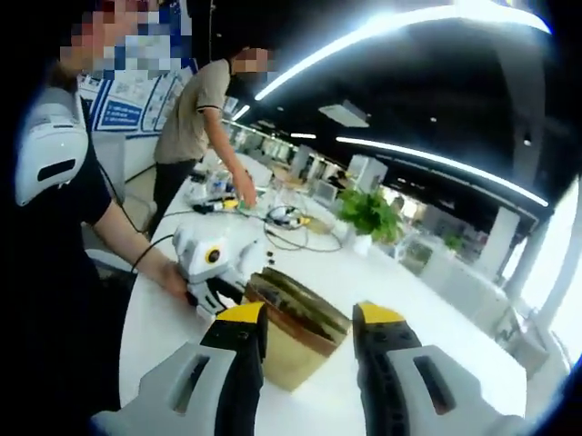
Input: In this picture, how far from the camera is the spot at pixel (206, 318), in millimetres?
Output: 208
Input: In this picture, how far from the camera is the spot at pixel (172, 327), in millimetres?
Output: 215
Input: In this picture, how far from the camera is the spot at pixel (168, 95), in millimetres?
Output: 2619
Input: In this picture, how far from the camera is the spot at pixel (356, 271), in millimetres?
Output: 748
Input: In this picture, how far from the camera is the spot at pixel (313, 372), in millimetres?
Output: 173
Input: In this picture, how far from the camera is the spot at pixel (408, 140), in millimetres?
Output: 3794
